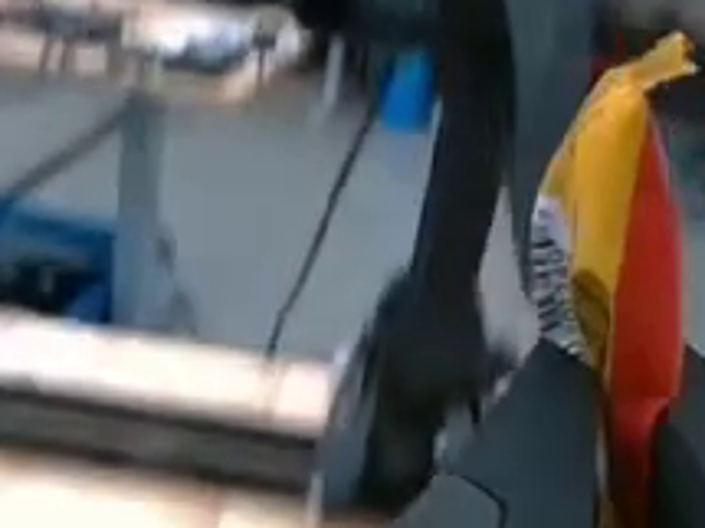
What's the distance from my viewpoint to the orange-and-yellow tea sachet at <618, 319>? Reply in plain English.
It's roughly 88 mm from the lens.
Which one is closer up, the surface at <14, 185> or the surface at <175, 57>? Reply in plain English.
Going with the surface at <175, 57>.
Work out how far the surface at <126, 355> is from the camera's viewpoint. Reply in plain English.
Close to 910 mm.
